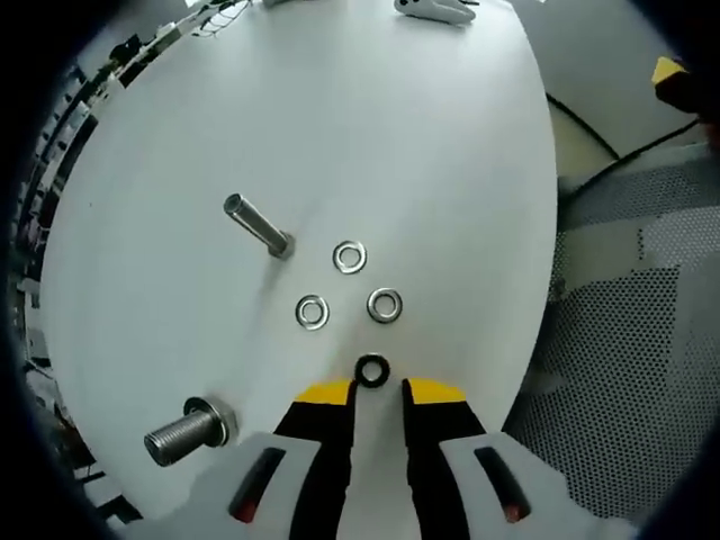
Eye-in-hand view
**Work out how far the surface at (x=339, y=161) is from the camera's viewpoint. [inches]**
5.9 in

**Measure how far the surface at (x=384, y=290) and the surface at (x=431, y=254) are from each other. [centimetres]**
3.6 cm

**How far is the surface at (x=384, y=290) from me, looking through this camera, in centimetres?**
13.5 cm

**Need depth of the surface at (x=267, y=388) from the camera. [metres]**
0.123 m

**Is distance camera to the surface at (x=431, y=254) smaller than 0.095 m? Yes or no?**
No

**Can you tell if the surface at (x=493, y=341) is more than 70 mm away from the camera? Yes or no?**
Yes

